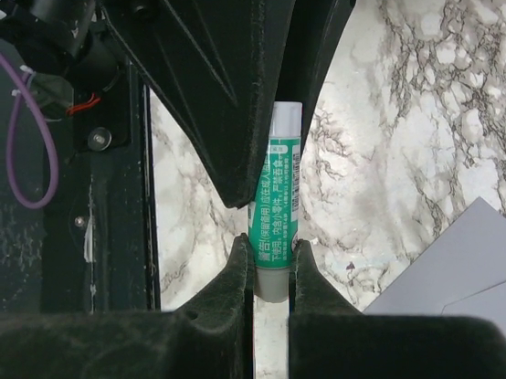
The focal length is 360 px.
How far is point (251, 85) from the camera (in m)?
0.107
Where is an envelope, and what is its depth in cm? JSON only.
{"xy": [481, 270], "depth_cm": 35.8}
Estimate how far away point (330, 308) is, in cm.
8.0
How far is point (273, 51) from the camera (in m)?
0.105
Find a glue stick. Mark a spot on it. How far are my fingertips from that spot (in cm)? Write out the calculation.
Where the fingertips would meet: pixel (280, 247), depth ≈ 14.9 cm
Glue stick: pixel (272, 212), depth ≈ 12.7 cm
Forward = object depth − fingertip depth = 12.7 − 14.9 = -2.2 cm
Right of the fingertips ≈ -0.2 cm
Down from the fingertips ≈ -1.5 cm
Total distance = √(forward² + right² + down²) = √((-2.2)² + (-0.2)² + (-1.5)²) = 2.7 cm
